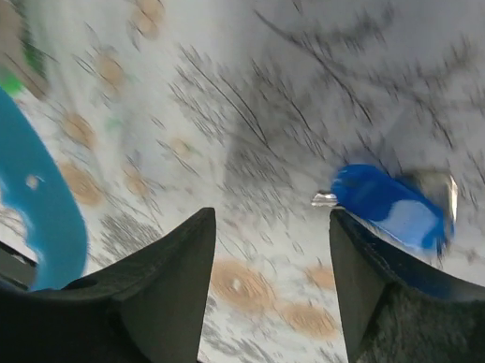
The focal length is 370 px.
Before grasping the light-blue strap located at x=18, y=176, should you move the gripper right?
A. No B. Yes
A.
